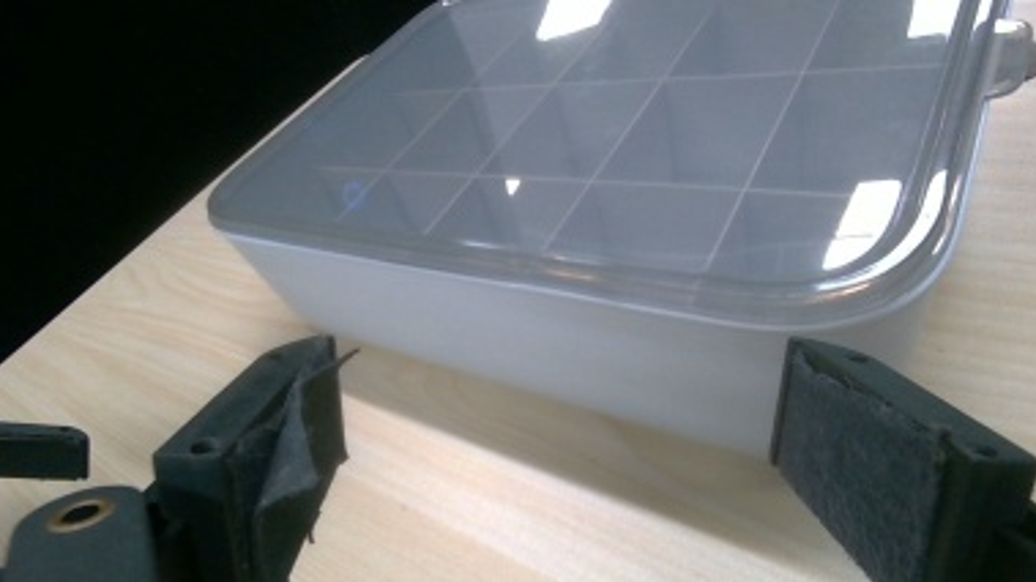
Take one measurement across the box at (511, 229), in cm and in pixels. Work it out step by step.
True size ≈ 27.8 cm
Edge pixels: (220, 229), (960, 229)
Size in the image = 960 − 220 = 740 px
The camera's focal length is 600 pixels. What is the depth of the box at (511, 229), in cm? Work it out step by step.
Distance = focal length × true size ÷ size in the image = 600 × 27.8 ÷ 740 = 22.5 cm
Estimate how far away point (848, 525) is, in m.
0.082
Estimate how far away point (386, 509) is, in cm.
24.7
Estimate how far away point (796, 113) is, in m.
0.229
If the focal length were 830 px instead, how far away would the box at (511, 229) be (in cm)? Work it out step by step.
Distance = focal length × true size ÷ size in the image = 830 × 27.8 ÷ 740 = 31.2 cm
